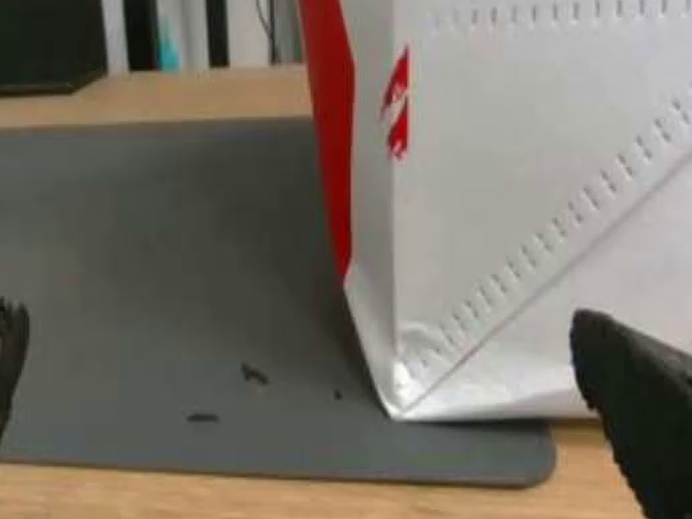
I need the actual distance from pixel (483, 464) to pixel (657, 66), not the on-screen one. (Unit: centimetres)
About 10.6 centimetres
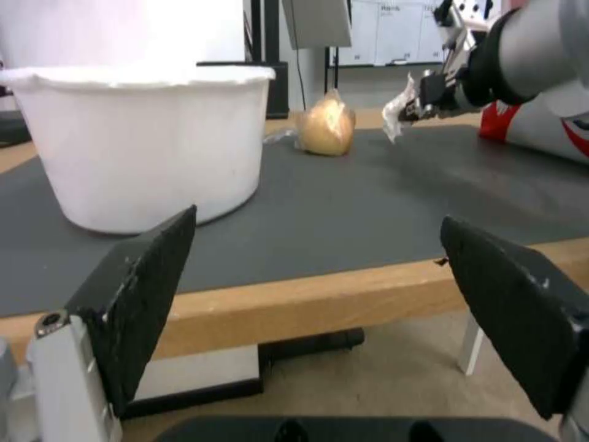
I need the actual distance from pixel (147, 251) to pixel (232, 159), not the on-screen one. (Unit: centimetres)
About 16.8 centimetres
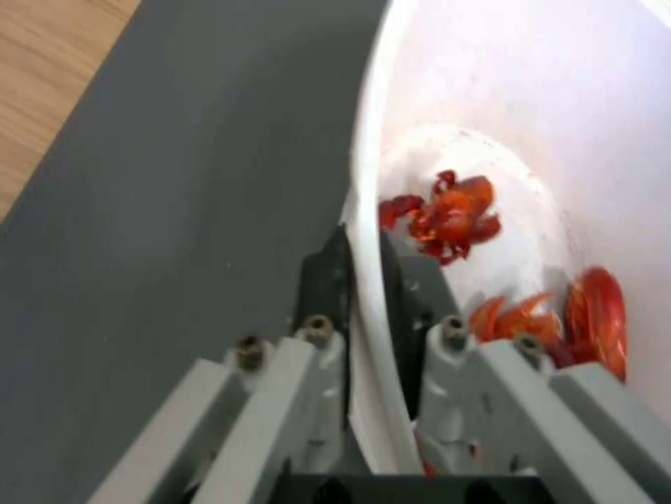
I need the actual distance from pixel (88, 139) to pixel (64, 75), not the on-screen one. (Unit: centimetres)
About 3.0 centimetres
